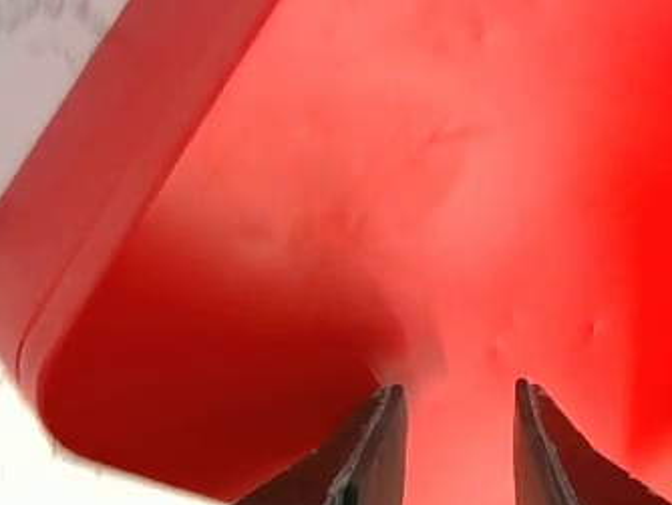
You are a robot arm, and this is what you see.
The depth of the flat red box near column 570, row 123 is 0.155 m.
Looking at the point at column 485, row 258 and the point at column 194, row 278, what sits nearer the lens is the point at column 194, row 278.
Relative to the camera, the point at column 660, row 439 sits at a depth of 0.198 m.
The distance between the lens and the point at column 558, row 449 is 0.107 m.
By my estimate, the point at column 73, row 186 is 0.141 m from the camera.
The distance of the point at column 660, row 439 from the point at column 347, row 345 is about 0.107 m.
As the crow flies, the point at column 485, row 258 to the flat red box near column 570, row 123 is 0.033 m.
The point at column 294, row 298 appears at a camera distance of 0.134 m.
